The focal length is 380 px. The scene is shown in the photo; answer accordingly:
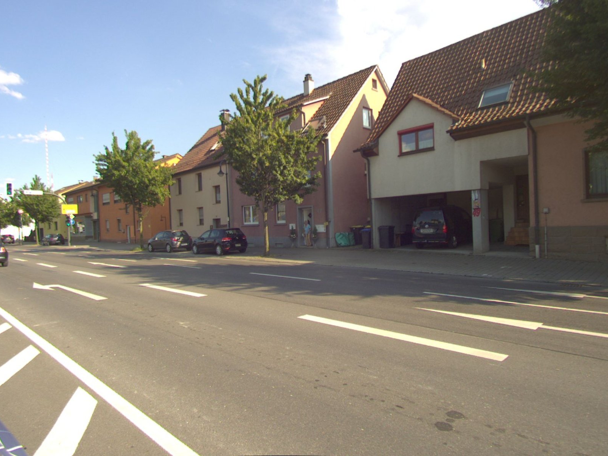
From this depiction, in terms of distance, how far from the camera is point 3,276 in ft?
45.2

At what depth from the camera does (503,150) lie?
14212 mm

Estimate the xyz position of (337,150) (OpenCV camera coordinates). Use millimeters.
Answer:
(1828, -4118, 20923)

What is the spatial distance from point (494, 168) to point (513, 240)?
308cm

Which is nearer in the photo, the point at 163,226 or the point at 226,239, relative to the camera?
the point at 226,239

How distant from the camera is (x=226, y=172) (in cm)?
2660

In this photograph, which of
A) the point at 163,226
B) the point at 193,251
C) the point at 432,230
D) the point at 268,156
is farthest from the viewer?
the point at 163,226

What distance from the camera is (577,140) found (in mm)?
12698

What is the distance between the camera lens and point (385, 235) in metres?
18.2

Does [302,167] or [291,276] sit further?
[302,167]

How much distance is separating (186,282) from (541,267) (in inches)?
416

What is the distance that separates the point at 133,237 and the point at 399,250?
3090 centimetres

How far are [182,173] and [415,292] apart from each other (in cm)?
2587

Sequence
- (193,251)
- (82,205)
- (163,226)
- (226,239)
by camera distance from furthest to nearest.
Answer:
1. (82,205)
2. (163,226)
3. (193,251)
4. (226,239)

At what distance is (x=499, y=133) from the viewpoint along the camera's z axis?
14.3 meters

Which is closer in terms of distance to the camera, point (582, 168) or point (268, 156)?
point (582, 168)

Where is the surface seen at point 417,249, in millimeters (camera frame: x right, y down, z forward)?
(5141, 941, 17496)

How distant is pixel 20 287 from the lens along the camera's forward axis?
407 inches

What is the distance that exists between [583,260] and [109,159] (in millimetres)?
26593

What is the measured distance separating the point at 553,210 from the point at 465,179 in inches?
123

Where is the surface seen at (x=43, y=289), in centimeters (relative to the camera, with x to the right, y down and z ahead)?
(-699, 161, 981)

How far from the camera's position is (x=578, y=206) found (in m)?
12.8

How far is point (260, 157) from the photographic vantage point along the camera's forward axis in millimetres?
16730
